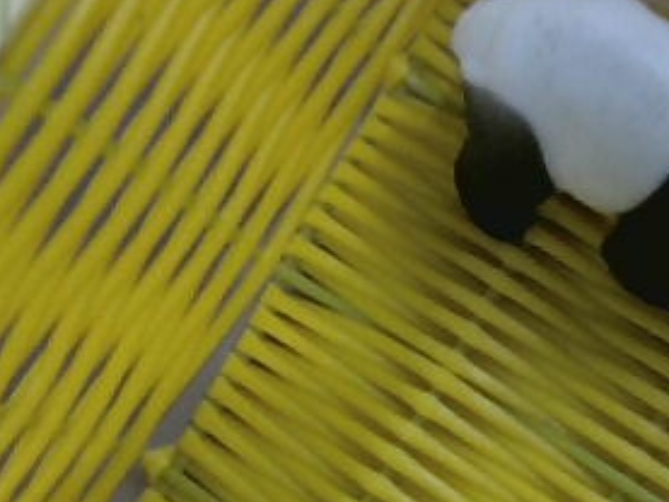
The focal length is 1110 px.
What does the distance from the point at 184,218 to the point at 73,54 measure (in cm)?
3.7

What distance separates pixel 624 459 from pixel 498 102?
0.069 m

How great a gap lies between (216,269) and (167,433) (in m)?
0.033

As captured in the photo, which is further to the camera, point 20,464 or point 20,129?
point 20,464

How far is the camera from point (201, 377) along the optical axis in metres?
0.215

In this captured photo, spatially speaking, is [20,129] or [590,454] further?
[590,454]

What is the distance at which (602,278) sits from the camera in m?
0.205

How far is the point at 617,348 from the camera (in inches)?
7.95

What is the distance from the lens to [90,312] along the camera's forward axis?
0.638 feet

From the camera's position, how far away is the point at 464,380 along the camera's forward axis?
0.205 metres

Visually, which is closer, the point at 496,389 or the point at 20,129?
the point at 20,129

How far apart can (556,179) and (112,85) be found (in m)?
0.072

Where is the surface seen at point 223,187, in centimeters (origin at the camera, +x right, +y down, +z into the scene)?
(-1.9, -1.1, 20.3)

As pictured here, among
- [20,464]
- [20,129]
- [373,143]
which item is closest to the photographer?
[20,129]

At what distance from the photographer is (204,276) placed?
20.8 cm

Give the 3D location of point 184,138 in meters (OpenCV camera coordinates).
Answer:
(-0.025, -0.019, 0.194)

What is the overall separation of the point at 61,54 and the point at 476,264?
82 millimetres

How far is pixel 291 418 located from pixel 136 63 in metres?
0.070

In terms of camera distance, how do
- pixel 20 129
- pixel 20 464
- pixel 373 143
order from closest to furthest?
1. pixel 20 129
2. pixel 20 464
3. pixel 373 143

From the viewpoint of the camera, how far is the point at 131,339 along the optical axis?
0.662ft

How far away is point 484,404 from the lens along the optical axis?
0.203 m

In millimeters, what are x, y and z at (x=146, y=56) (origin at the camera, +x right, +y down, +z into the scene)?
(-29, -30, 184)

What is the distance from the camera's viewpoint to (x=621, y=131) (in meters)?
0.169
